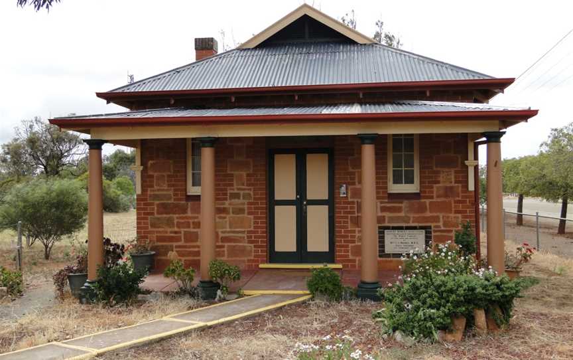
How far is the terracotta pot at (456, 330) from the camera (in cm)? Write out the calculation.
Opposite edges: (463, 316), (450, 342)
Physical size: about 32.3 cm
Size in pixels = sqrt((463 - 450)^2 + (342 - 316)^2) = 29 px
Focal length: about 490 px
Distance = focal length * physical size / size in pixels = 490 * 32.3 / 29 = 545.8 cm
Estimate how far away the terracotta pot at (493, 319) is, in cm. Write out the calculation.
Opposite edges: (492, 306), (494, 332)
Physical size: about 31.5 cm
Size in pixels = sqrt((494 - 492)^2 + (332 - 306)^2) = 26 px
Distance = focal length * physical size / size in pixels = 490 * 31.5 / 26 = 593.7 cm
